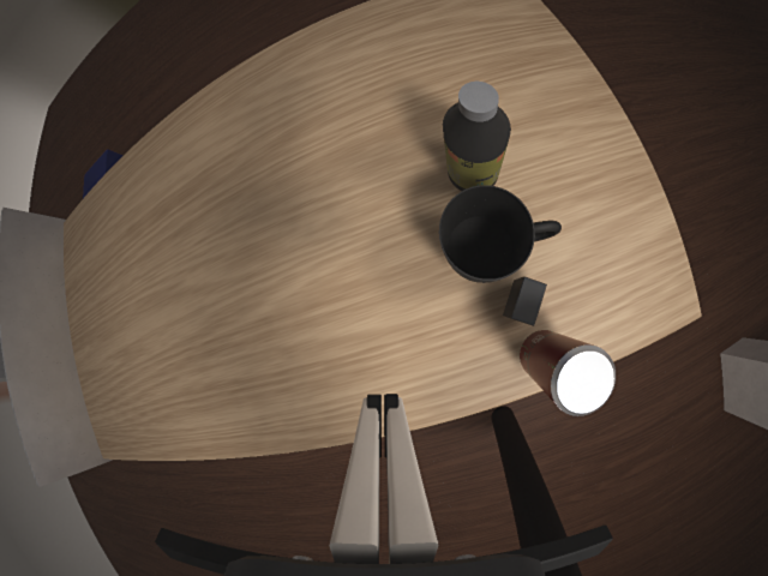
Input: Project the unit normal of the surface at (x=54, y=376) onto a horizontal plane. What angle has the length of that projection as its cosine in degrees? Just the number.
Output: 0
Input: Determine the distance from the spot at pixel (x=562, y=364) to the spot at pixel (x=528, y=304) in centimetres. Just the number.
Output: 8.5
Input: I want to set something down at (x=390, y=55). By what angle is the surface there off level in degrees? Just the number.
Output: 0
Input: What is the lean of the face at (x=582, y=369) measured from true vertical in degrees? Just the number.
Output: 90
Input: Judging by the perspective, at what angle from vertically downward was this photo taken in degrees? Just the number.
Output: 13
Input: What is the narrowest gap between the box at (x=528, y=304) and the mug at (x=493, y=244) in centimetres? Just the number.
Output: 0.9
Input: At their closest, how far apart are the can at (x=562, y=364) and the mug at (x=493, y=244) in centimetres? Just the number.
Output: 6.7
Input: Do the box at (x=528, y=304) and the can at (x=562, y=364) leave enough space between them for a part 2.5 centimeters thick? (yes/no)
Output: no
